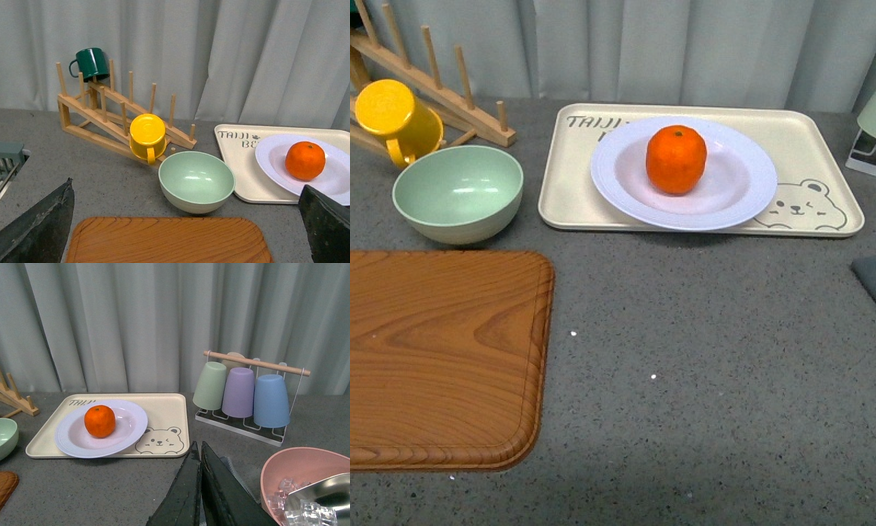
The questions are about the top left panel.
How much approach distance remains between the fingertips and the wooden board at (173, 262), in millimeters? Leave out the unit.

172

